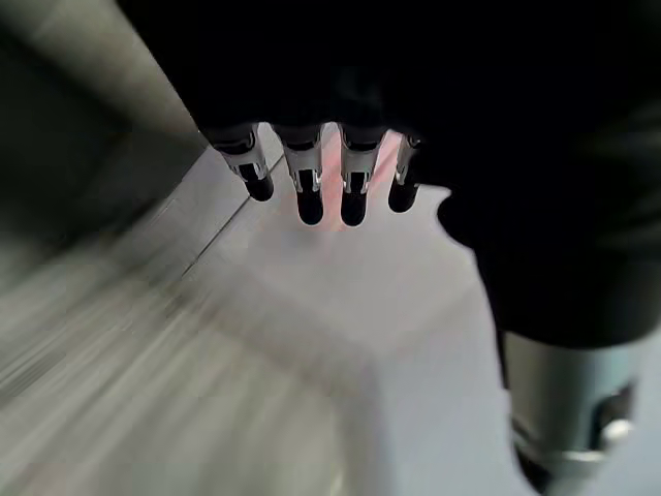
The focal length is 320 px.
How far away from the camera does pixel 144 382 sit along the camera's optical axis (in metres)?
0.706

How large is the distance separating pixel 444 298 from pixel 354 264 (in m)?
0.365

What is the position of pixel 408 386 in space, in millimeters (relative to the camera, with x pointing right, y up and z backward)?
(234, -396, -1073)

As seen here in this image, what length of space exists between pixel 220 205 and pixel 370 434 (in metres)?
0.921

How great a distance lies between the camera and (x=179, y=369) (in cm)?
78.3

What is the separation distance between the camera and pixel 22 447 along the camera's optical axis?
50.2cm

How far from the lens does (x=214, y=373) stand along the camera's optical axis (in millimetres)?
843

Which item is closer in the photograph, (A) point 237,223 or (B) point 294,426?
(B) point 294,426

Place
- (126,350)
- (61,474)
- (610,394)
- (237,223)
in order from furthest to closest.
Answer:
(237,223)
(126,350)
(61,474)
(610,394)

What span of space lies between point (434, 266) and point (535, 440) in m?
1.118

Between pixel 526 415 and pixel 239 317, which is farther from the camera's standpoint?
pixel 239 317

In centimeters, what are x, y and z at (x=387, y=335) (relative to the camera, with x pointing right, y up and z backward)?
(20.7, -28.1, -133.6)

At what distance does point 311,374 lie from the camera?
1.116m

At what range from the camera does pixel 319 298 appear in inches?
50.67

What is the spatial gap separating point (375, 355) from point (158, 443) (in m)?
0.859

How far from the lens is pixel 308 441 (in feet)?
2.999

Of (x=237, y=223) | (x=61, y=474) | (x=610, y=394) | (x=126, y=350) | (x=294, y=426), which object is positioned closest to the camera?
(x=610, y=394)

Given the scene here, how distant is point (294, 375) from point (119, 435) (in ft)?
1.698

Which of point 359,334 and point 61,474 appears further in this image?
point 359,334

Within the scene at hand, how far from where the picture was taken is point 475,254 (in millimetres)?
75

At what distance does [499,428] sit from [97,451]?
32.73 inches

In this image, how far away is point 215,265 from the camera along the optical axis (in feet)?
3.714

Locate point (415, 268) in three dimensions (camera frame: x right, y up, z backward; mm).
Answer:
(285, -3, -1184)
